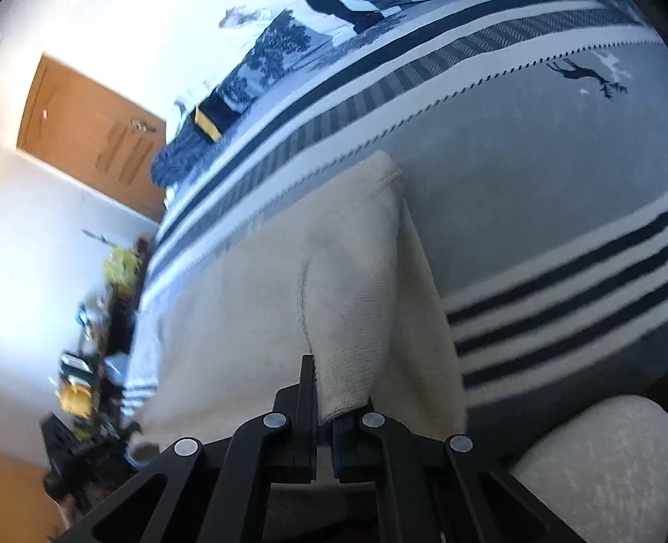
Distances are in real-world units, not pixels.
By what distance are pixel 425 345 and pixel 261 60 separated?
3.271 ft

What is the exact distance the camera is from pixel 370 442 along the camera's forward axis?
76 millimetres

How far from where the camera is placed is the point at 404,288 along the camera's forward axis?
212mm

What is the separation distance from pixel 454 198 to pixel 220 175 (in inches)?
25.12

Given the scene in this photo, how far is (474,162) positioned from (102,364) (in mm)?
1689

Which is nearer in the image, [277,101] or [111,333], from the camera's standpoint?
[277,101]

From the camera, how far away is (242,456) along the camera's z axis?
6.1cm

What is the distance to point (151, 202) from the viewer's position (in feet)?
7.08

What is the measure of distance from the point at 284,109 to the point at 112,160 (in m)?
2.10

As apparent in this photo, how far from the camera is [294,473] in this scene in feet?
0.22

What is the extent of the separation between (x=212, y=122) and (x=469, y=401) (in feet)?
3.60

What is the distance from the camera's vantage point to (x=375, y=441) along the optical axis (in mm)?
75

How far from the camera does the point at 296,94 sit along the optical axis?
60.1cm

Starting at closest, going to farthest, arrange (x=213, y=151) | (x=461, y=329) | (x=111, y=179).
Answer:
(x=461, y=329) < (x=213, y=151) < (x=111, y=179)

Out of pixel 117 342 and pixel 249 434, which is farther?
pixel 117 342

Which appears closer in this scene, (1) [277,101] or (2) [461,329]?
(2) [461,329]

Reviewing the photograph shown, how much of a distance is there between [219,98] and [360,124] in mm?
760

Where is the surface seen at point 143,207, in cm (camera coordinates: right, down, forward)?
(-175.6, -62.3, 217.1)

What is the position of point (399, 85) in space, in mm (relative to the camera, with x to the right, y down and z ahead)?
(103, -285, 361)

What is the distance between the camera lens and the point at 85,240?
157.5 centimetres

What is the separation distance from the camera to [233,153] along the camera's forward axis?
0.70 metres

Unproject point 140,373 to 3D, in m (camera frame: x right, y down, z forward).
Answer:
(-0.477, 0.248, 0.551)

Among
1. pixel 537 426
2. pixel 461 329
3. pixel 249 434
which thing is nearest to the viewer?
pixel 249 434
